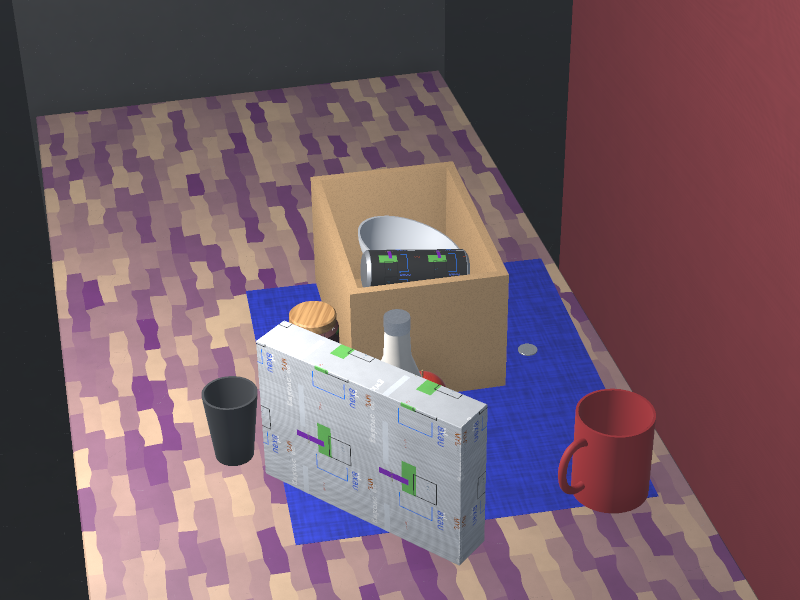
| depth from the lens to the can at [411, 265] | 6.6 feet |
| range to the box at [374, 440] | 5.8 feet |
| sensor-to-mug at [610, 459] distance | 6.0 feet |
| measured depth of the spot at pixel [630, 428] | 6.2 feet |
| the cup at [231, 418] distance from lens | 6.2 feet |
